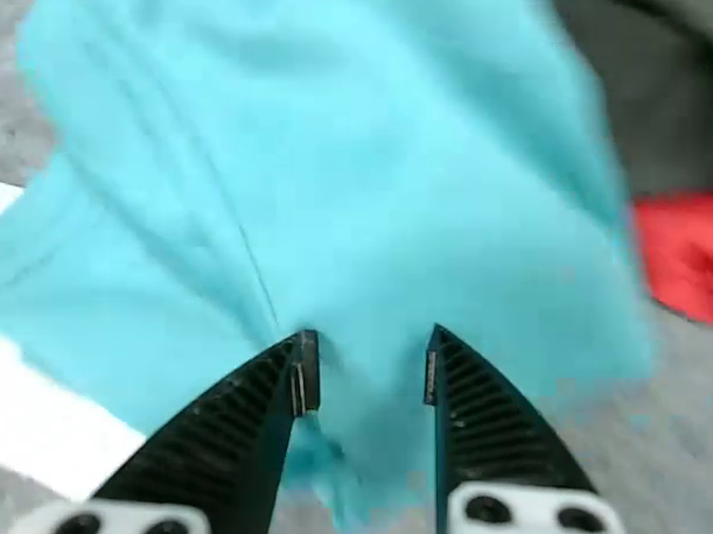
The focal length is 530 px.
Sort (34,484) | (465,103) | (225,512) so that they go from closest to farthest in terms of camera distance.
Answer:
(225,512) < (465,103) < (34,484)

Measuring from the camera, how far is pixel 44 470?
0.555 ft

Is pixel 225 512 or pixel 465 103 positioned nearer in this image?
pixel 225 512

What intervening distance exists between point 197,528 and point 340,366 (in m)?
0.08

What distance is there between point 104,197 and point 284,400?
0.08 metres

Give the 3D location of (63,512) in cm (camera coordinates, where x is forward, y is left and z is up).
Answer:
(7.1, 4.0, -3.4)

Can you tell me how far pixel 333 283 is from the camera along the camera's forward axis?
0.475 feet

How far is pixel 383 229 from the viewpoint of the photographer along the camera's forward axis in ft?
0.47

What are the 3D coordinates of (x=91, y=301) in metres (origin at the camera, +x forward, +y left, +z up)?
(0.147, 0.075, -0.010)

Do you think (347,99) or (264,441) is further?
(347,99)

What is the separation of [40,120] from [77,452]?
10.4 centimetres

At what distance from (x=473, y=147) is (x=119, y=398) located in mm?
120

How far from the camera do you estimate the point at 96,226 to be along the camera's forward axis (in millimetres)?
146

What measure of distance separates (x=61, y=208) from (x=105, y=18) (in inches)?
2.11

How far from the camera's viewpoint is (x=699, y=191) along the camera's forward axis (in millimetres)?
169

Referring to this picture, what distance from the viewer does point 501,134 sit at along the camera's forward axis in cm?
14.3

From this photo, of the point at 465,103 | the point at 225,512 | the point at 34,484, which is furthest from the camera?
the point at 34,484

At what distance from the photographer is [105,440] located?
0.17 metres

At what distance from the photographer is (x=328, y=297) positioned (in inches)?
5.71

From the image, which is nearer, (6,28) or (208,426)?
(208,426)

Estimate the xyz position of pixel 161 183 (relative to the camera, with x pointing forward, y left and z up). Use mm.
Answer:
(142, 53, 23)

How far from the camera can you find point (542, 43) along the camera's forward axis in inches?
5.40

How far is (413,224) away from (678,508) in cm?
14.4
